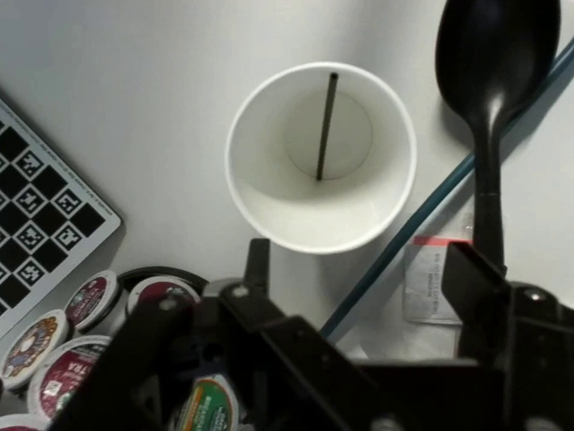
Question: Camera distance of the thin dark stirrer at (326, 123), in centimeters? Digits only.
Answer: 23.4

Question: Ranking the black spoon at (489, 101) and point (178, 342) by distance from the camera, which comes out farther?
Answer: black spoon at (489, 101)

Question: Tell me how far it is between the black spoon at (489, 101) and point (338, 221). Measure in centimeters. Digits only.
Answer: 11.7

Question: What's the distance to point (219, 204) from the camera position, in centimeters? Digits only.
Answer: 33.5

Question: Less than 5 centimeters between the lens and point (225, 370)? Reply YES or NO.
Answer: NO

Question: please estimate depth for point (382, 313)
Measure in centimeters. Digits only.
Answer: 34.3

